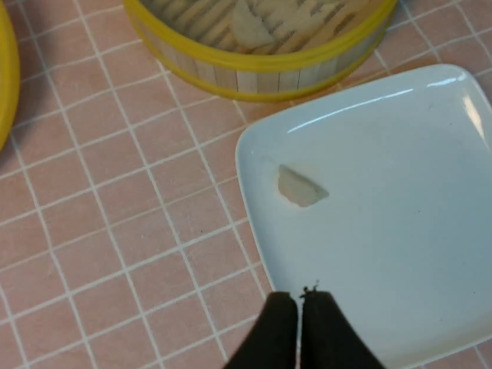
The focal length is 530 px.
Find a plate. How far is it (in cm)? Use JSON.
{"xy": [424, 242], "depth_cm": 45.3}
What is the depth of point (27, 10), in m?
0.49
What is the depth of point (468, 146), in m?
0.47
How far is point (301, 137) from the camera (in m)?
0.46
